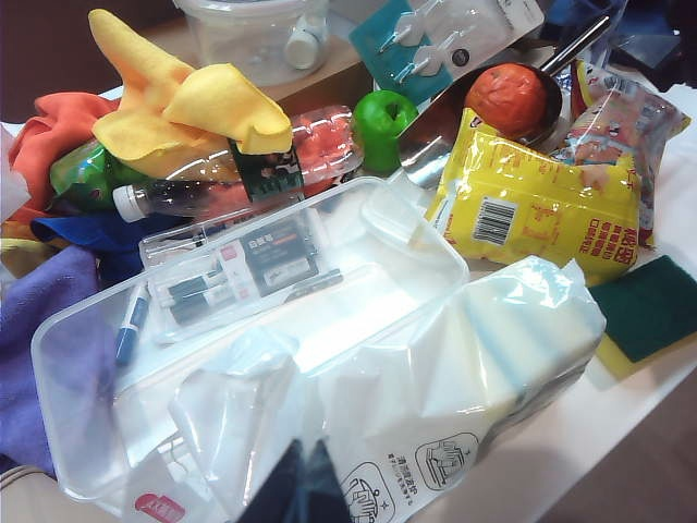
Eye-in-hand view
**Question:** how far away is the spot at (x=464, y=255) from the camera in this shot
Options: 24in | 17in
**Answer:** 17in

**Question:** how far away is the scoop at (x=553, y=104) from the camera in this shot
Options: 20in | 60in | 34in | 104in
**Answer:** 20in

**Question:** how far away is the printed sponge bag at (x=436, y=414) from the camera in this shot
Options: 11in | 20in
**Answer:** 11in

